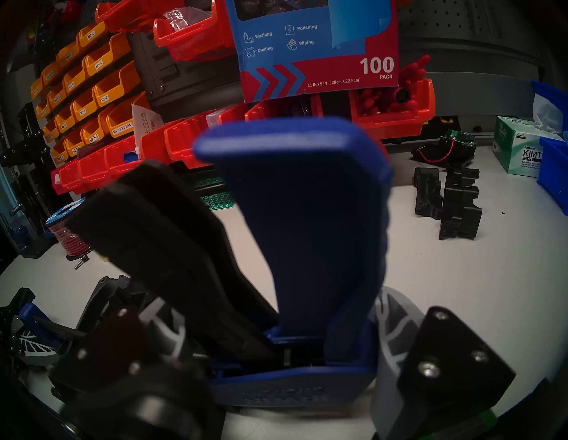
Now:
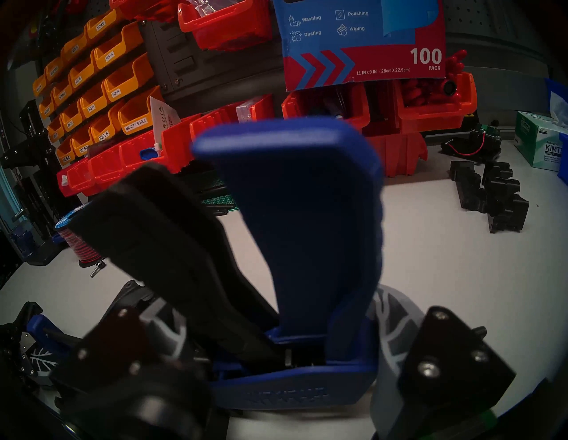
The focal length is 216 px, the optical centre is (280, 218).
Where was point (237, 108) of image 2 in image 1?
[207, 116]
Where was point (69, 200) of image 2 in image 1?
[61, 198]
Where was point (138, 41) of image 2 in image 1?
[125, 50]
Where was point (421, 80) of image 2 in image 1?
[375, 89]
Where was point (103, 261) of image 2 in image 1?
[87, 255]
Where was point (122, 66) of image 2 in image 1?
[111, 73]
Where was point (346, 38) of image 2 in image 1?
[297, 52]
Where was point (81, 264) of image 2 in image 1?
[68, 258]
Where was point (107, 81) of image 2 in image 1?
[96, 87]
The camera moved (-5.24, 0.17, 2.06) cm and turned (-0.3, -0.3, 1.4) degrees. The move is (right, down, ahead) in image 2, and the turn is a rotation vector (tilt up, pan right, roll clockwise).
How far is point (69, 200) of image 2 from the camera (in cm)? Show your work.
Same point in image 1: (61, 198)
Lens distortion: too large to triangulate
Estimated depth ≈ 49.3 cm
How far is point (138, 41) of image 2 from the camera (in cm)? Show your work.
Same point in image 1: (125, 50)
Lens distortion: too large to triangulate
Estimated depth ≈ 35.9 cm
